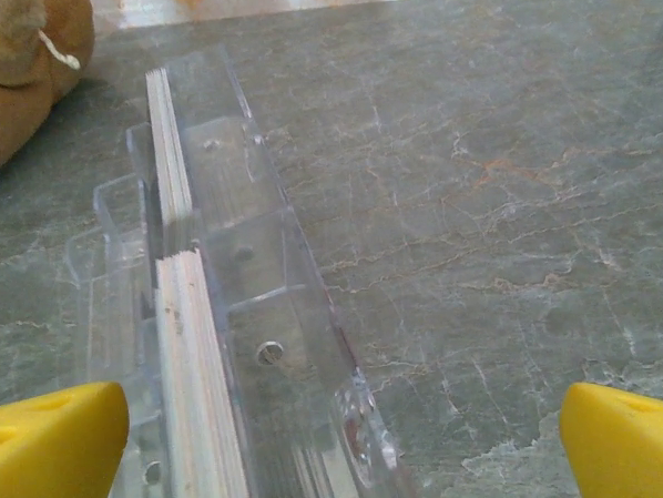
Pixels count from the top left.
<question>As seen in the photo, which lies farther from the camera: the spot at (275, 257) or the spot at (557, 285)?</question>
<answer>the spot at (275, 257)</answer>
<question>As seen in the photo, which lies farther from the camera: the spot at (345, 414) or the spot at (521, 266)?</question>
<answer>the spot at (521, 266)</answer>
<question>As seen in the photo, which lies farther from the camera: the spot at (54, 331) or the spot at (420, 12)?</question>
<answer>the spot at (420, 12)</answer>
<question>how far apart the spot at (557, 285) and the spot at (624, 43)
Give it in cm.</question>
<answer>24.4 cm</answer>
<question>If you measured straight from the spot at (54, 331) to the spot at (275, 257) with a ruler, what would you get in cm?</question>
<answer>11.1 cm</answer>
<question>I want to know how far the spot at (624, 43) is from the camera. Give it in cm.</question>
<answer>31.6 cm</answer>
